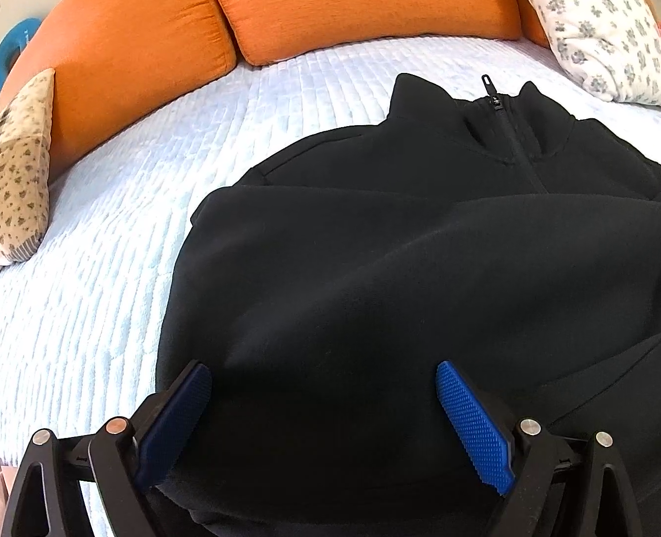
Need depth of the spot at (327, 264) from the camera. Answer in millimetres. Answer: 145
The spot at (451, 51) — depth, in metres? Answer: 0.384
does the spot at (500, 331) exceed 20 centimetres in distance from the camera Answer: nope
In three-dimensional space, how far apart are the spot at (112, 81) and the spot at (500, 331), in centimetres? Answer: 66.5
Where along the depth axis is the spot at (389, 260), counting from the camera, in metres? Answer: 0.136
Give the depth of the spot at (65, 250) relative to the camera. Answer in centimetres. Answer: 27.9
